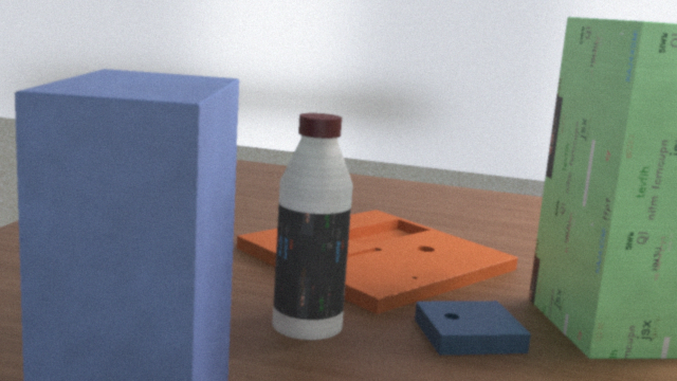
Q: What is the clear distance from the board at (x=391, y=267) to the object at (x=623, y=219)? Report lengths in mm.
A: 51 mm
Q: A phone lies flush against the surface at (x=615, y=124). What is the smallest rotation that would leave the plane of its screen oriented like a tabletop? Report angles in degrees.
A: 90 degrees
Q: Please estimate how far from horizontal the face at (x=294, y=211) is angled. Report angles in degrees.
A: 89 degrees
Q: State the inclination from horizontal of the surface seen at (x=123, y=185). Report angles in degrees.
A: 90 degrees
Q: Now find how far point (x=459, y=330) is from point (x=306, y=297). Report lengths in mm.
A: 111 mm
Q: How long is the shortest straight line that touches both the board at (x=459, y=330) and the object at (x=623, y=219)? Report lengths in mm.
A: 42 mm
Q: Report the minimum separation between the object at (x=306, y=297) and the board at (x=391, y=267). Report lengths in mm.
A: 32 mm
